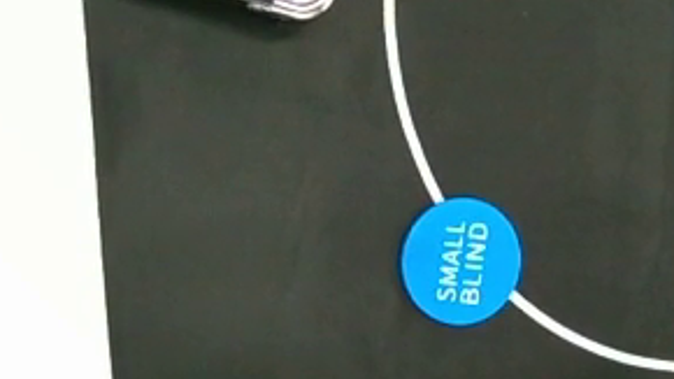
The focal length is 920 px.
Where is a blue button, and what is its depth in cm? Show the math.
Pixel: (461, 249)
Endpoints: (434, 316), (489, 206)
Size in the image = √((489 - 434)² + (316 - 206)²) = 123 px
True size ≈ 4.9 cm
Depth = focal length × true size / size in the image = 920 × 4.9 / 123 = 36.7 cm
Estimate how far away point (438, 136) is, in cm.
35.6
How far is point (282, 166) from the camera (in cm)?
33.7
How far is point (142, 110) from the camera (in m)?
0.318
